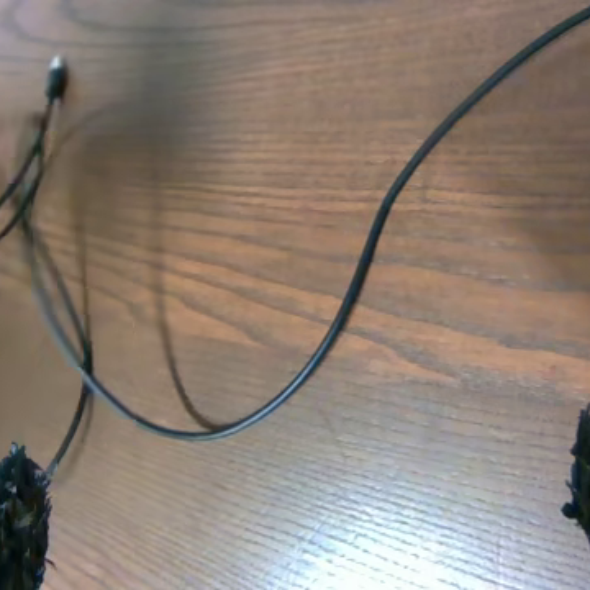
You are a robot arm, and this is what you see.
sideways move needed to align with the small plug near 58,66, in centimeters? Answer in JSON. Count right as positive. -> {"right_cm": -19.0}
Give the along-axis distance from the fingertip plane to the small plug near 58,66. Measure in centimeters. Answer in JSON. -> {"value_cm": 39.3}
